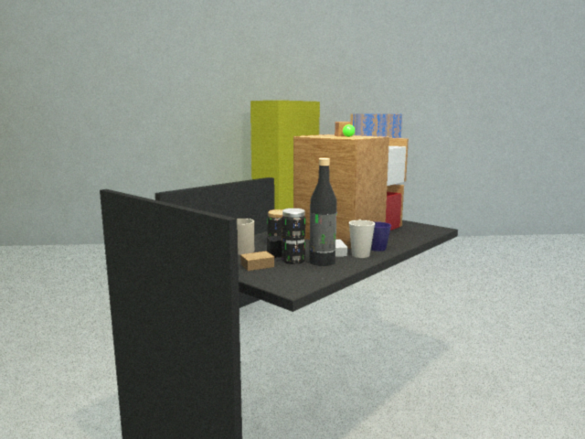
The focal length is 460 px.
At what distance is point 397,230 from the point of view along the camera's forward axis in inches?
67.69

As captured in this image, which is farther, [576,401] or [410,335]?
[410,335]

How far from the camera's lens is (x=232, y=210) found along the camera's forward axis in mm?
2787

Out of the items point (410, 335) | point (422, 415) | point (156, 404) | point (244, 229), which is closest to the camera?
point (156, 404)

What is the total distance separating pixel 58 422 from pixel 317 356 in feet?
3.91

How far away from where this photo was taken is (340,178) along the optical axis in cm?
146.9

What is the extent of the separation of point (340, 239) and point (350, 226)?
12.7 centimetres

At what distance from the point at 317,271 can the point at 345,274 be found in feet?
0.26

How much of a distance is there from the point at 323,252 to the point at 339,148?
0.35m

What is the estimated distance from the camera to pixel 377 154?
59.56 inches

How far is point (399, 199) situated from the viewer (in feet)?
5.61

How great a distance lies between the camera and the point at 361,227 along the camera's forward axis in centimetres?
136.5

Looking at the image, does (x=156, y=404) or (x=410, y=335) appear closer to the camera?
(x=156, y=404)

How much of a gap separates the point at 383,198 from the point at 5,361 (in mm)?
2052

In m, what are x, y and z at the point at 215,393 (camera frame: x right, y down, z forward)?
(-0.168, 0.380, 1.010)

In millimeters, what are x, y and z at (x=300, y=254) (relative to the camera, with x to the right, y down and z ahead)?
(22, 101, 1328)

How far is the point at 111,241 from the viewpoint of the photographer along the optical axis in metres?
1.23

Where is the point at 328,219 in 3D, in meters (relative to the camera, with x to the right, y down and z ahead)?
(0.101, 0.001, 1.290)

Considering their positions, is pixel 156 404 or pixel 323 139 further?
pixel 323 139

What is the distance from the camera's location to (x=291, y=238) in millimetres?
1312

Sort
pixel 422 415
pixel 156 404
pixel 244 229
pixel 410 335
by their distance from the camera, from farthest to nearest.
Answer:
pixel 410 335 → pixel 422 415 → pixel 244 229 → pixel 156 404

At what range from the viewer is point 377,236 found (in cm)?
144.6

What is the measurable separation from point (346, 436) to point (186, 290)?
1.12 m
